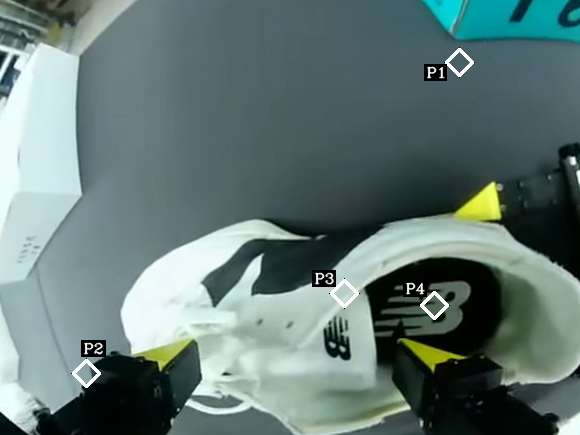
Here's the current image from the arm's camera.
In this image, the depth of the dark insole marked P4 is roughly 12.9 centimetres.
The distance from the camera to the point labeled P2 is 29.8 centimetres.
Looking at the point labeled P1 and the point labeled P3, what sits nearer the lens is the point labeled P3.
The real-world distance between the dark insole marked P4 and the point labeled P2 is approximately 49.4 centimetres.
